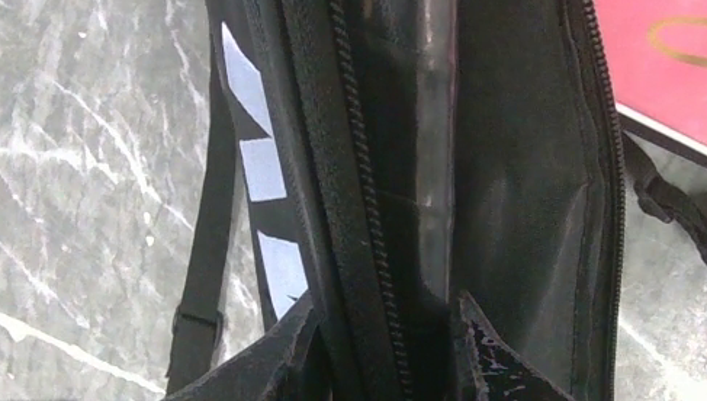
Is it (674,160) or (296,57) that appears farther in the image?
(674,160)

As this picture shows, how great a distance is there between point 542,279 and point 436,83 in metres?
0.078

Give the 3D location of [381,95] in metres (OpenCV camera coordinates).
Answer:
(0.005, -0.016, 0.097)

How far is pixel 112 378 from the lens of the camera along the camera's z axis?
31.7 centimetres

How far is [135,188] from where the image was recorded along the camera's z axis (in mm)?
302

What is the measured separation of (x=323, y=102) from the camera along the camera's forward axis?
0.294ft

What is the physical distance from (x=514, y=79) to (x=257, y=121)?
0.058 metres

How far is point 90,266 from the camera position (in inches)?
12.33

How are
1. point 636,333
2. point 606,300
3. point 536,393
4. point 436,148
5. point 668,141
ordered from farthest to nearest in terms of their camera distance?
point 636,333 > point 668,141 > point 606,300 > point 436,148 > point 536,393

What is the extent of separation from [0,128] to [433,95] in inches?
11.13

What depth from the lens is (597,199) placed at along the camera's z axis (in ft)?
0.502

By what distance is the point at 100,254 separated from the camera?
1.020 ft

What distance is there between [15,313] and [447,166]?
296mm

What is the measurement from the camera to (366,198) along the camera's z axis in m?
0.093

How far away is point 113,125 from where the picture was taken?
30.1cm

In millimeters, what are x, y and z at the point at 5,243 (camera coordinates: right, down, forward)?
(-170, 21, 326)

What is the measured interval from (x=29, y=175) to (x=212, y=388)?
268mm

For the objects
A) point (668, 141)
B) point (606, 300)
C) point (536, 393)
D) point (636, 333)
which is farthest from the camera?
point (636, 333)

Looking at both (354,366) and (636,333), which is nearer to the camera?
(354,366)

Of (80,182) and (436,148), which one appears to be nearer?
(436,148)

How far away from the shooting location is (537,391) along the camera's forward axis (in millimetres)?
82

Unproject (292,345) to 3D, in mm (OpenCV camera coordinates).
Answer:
(-10, 24, 104)

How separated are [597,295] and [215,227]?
18.1 cm
